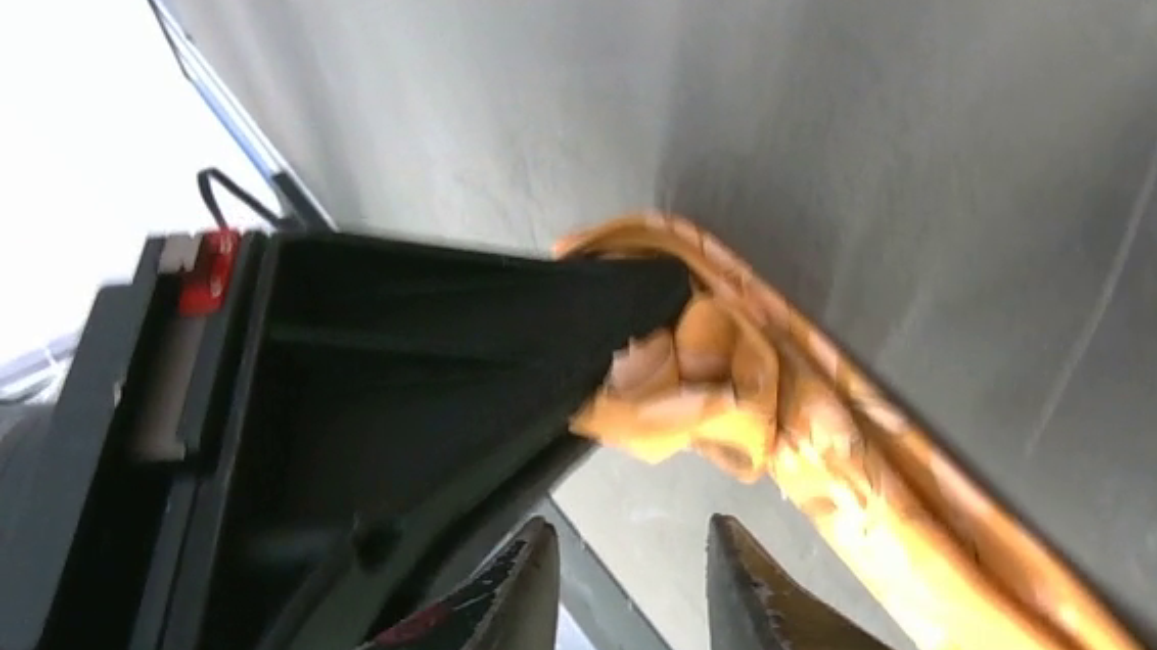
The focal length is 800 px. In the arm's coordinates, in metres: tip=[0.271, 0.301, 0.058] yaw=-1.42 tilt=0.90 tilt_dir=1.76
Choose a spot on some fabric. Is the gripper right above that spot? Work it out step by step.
Fabric: pixel (743, 383)
Going straight down, the gripper lands at: (761, 443)
Offset right in the image ≈ -0.008 m
Offset up in the image ≈ 0.010 m
Image right, in the arm's axes = (cos(yaw), sin(yaw)) = (cos(-1.42), sin(-1.42)) = (0.150, -0.989)
Image up, in the arm's axes = (-sin(yaw), cos(yaw)) = (0.989, 0.150)
Move = offset right × image right + offset up × image up = -0.008 × (0.150, -0.989) + 0.010 × (0.989, 0.150) = (0.009, 0.009) m
Target = tip + move = (0.271, 0.301) + (0.009, 0.009) = (0.280, 0.310) m
Distance to move = √(0.009² + 0.009²) = 0.013 m
Lined up (within 0.02 m)? 0.013 < 0.02, so yes
